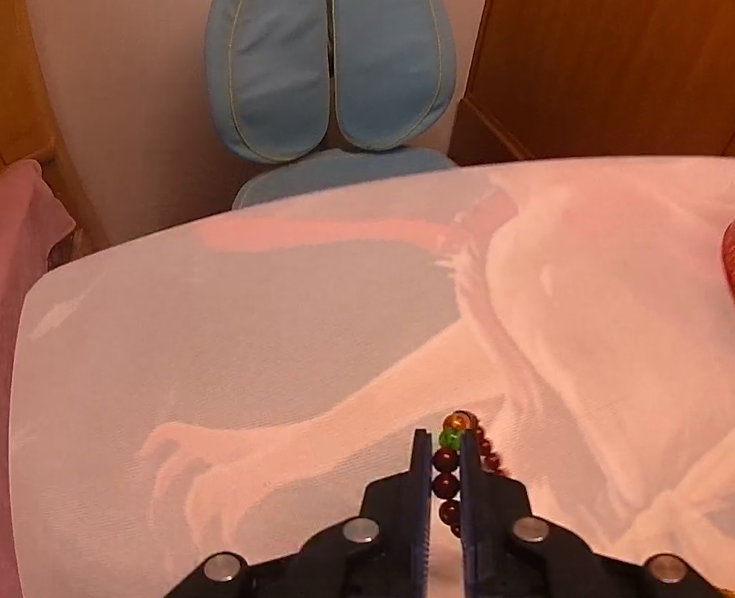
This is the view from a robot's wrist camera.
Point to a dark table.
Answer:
I don't see a dark table.
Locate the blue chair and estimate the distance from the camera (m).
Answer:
x=330, y=78, 0.731 m
